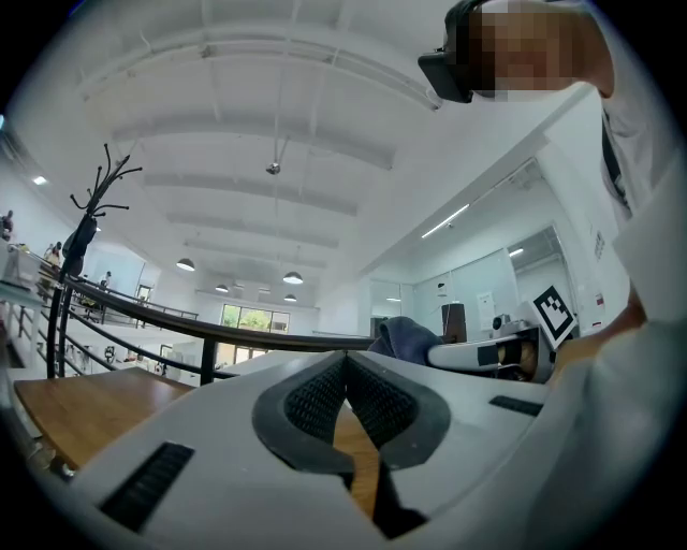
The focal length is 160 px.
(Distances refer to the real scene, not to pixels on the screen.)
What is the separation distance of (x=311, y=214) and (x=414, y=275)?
398.2 cm

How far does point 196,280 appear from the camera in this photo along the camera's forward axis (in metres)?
5.14

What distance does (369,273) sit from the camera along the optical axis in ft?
15.39

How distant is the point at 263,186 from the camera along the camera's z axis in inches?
138.38

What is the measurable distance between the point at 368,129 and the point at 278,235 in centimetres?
408.1

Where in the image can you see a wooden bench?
(87, 403)

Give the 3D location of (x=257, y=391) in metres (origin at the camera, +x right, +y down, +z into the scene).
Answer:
(-0.041, 0.054, 0.060)

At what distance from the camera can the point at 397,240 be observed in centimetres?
295.1

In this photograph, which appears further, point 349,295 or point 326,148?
point 349,295

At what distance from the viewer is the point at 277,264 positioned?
648.1 cm

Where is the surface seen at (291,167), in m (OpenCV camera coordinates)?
(-1.202, -2.381, 3.099)

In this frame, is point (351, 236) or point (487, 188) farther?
point (351, 236)

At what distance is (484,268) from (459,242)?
93.5 centimetres

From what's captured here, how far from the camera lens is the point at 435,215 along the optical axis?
2185 millimetres

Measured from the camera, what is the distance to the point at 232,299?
6319 mm

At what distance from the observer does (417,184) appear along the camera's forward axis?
2.51 metres

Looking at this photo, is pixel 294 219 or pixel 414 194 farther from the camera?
pixel 294 219

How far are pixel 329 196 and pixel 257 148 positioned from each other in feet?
6.66
